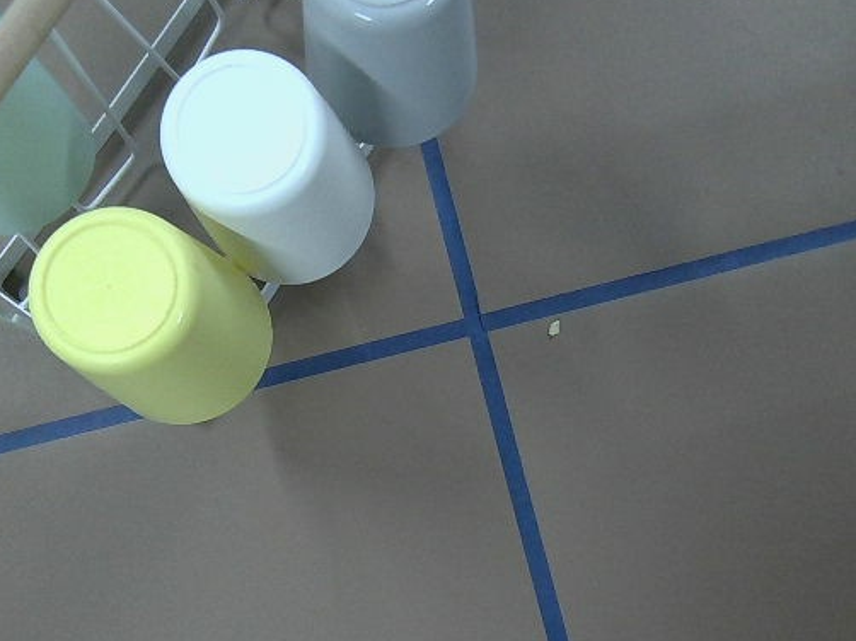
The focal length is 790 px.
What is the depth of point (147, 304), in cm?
25.8
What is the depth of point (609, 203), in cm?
42.1
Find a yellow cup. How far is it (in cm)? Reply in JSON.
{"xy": [147, 312], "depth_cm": 25.8}
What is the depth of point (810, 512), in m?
0.40
